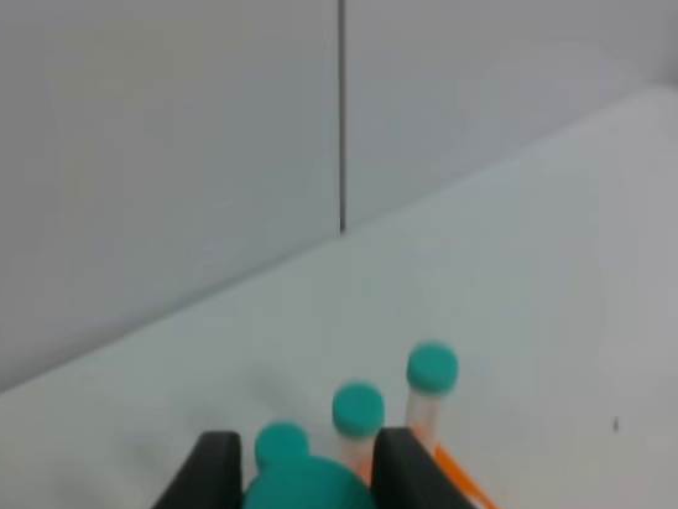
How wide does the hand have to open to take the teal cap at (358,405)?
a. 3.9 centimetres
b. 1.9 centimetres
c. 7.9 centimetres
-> b
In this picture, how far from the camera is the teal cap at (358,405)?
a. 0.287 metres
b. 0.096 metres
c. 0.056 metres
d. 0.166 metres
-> a
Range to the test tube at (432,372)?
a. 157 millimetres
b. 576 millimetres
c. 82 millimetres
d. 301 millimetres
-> d
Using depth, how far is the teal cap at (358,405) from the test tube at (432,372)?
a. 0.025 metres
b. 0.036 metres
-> b
